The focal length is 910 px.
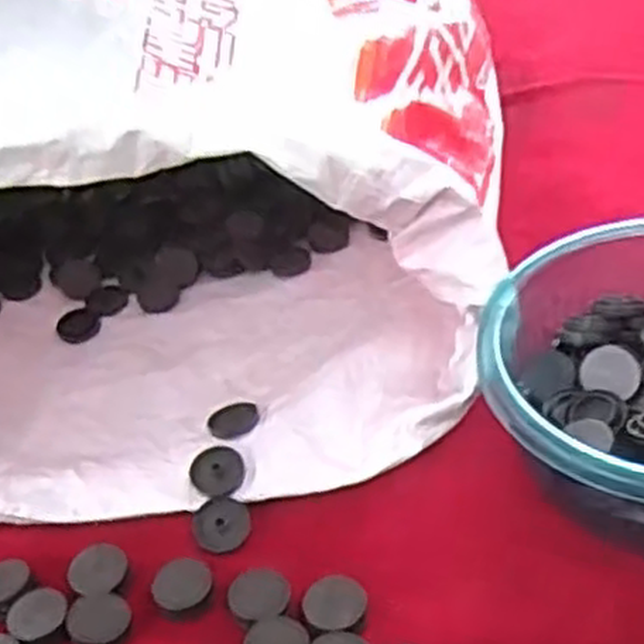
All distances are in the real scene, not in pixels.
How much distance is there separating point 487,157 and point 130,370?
0.297 metres

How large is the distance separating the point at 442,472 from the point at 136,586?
0.611 ft

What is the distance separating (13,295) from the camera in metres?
0.740

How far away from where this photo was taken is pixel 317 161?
479 mm

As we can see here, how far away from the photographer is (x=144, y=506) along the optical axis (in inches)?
21.04

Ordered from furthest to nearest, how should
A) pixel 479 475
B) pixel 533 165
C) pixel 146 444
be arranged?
pixel 533 165 > pixel 146 444 > pixel 479 475

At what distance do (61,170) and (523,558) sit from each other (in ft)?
1.005

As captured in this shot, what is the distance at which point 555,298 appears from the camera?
0.551 metres

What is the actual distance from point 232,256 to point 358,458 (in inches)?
9.61

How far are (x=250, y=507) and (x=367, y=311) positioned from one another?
194 mm

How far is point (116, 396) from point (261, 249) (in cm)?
18.0

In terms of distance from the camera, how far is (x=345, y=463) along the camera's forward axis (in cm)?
53.6

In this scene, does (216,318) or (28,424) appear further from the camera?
(216,318)

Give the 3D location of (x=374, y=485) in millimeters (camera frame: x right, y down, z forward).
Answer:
(31, 97, 528)

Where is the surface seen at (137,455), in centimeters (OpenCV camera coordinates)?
(-11.6, 8.5, 56.8)

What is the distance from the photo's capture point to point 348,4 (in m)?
0.748

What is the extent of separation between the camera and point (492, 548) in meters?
0.478

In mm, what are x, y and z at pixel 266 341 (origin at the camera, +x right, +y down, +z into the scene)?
(-40, 15, 656)

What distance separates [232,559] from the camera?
19.80 inches

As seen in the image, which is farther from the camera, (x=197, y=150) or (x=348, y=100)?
(x=348, y=100)

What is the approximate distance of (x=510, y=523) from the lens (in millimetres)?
484

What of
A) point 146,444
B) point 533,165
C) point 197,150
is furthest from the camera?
point 533,165

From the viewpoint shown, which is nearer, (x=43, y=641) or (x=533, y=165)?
(x=43, y=641)
